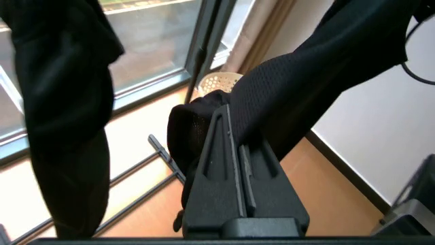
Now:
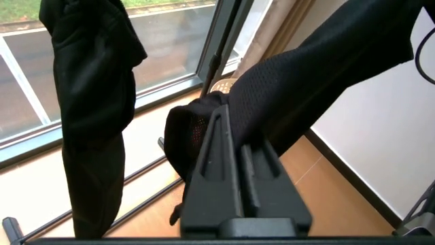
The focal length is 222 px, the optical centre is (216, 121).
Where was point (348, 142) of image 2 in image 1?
[338, 133]
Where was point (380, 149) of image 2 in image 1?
[369, 138]
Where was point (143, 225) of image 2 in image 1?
[136, 224]
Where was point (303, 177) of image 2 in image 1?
[294, 169]
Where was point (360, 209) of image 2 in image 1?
[351, 198]
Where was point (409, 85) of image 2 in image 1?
[395, 74]
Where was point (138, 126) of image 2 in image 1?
[128, 123]
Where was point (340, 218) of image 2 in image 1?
[332, 207]
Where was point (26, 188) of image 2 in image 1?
[12, 192]
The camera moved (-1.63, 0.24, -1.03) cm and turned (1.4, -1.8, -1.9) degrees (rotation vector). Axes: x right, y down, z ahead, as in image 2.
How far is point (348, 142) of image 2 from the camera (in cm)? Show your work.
In image 1: (338, 133)
Lens distortion: small
Without the rotation = (338, 133) rotated by (-1.4, 1.8, 1.9) degrees = (347, 143)
Disparity in x = 347 - 348 = -1 px, too small to triangulate
Depth by eye ≈ 156.2 cm
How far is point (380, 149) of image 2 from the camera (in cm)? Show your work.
In image 1: (369, 138)
Lens distortion: small
Without the rotation = (369, 138) rotated by (-1.4, 1.8, 1.9) degrees = (379, 149)
Disparity in x = 379 - 380 = -1 px, too small to triangulate
Depth by eye ≈ 139.7 cm
